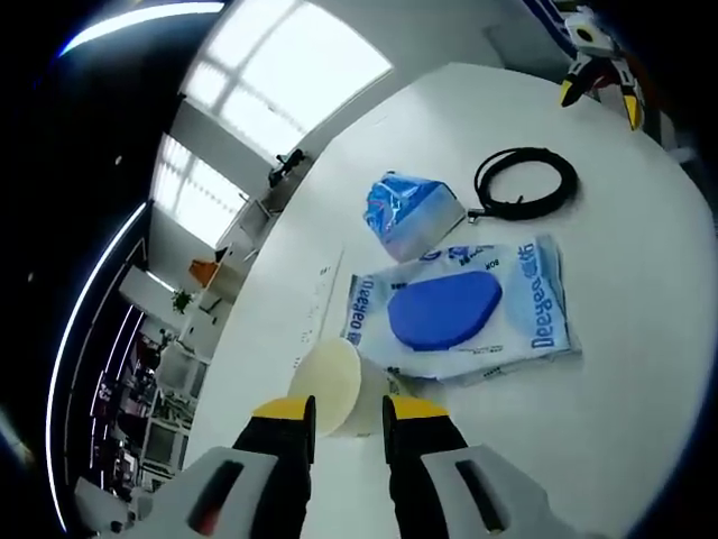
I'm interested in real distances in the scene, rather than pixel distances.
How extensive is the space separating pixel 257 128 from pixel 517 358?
2945 mm

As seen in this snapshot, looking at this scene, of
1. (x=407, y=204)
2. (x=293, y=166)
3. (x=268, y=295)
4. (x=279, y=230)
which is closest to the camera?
(x=407, y=204)

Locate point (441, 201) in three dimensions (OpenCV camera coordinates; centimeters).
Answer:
(9.7, -9.4, 24.6)

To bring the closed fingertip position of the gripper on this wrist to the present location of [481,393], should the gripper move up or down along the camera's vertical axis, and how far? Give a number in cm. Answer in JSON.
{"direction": "down", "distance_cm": 3.1}

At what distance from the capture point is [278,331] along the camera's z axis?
433mm

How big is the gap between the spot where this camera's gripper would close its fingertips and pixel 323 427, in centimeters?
4.1

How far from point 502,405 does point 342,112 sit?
245.6cm

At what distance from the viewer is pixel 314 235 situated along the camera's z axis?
1.886ft

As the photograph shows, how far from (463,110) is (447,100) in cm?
18.0

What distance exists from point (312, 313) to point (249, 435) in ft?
1.018

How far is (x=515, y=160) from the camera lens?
0.755ft

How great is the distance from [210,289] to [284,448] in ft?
10.658

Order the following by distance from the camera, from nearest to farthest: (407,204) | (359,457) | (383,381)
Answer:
(383,381) → (359,457) → (407,204)

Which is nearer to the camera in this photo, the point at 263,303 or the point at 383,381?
the point at 383,381

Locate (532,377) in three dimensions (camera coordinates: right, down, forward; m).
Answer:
(0.125, 0.066, 0.125)

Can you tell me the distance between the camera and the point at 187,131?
2.025 meters

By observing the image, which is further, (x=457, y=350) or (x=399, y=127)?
(x=399, y=127)

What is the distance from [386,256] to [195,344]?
2.704 meters

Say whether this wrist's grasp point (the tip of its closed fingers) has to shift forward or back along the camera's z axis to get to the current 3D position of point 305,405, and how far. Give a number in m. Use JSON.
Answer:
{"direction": "back", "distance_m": 0.029}

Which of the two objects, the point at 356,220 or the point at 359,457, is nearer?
the point at 359,457

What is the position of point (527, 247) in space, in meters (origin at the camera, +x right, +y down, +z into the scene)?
(0.141, -0.030, 0.157)

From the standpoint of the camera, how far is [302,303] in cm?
42.2

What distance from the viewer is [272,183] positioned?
2227mm

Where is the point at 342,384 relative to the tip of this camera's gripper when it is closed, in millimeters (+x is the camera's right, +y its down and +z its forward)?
(-5, 11, 15)

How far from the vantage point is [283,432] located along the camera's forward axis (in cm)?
7.5

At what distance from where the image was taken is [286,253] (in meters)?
0.663

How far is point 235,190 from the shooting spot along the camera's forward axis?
2.830 metres
